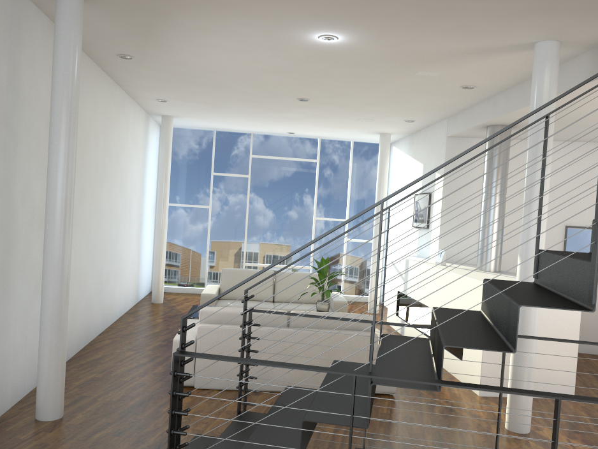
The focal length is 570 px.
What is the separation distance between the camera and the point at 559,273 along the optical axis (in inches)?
93.1

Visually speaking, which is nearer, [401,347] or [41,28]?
[401,347]

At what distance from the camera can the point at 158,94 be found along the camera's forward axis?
5.89 m

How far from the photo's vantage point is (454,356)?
185 inches

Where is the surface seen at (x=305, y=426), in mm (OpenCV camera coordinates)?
(23, 778, 2161)

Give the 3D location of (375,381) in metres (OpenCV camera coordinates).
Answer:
(0.28, 0.58, 2.08)

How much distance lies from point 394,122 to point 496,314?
14.8ft

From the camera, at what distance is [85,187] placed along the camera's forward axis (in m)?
4.66

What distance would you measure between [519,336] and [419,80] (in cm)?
244

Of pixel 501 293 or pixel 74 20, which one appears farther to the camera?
pixel 74 20

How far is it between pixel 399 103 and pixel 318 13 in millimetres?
2446

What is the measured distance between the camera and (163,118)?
7231mm

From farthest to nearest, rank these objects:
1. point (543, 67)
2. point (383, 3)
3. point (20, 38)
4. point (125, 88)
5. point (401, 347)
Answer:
point (125, 88) > point (543, 67) > point (20, 38) > point (383, 3) > point (401, 347)

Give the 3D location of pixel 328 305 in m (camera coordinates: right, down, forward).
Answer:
(0.28, 0.76, 5.34)

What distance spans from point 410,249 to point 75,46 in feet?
16.3

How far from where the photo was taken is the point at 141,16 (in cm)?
349

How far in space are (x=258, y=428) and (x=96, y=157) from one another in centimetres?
331

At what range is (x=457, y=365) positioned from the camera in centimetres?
462

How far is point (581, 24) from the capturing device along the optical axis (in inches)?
123

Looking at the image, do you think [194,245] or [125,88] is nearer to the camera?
[125,88]

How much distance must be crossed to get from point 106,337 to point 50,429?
222 cm

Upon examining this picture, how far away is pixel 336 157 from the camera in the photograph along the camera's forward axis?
8509 mm

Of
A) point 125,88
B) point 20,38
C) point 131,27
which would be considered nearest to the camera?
point 20,38
